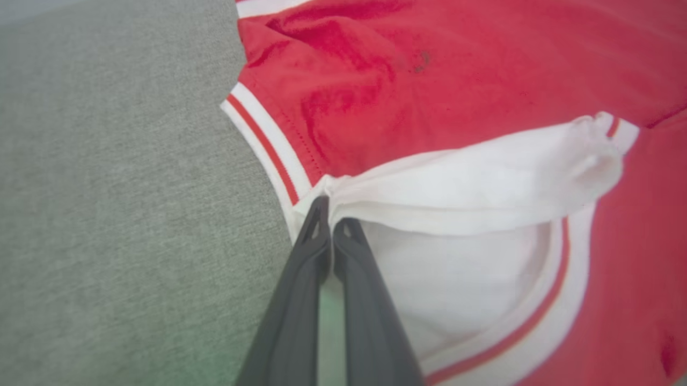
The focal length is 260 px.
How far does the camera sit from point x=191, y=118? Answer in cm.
13.0 centimetres.
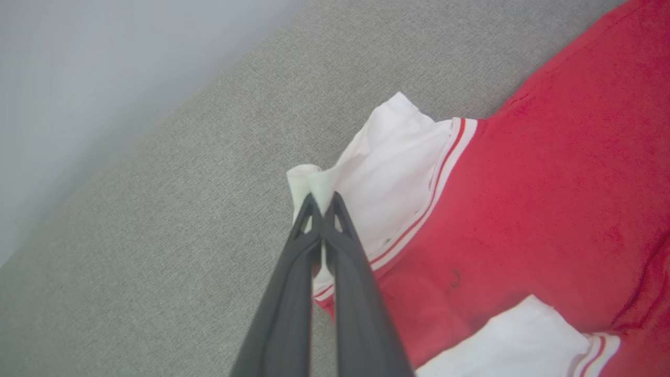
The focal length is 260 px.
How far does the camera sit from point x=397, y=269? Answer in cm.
19.6 centimetres.
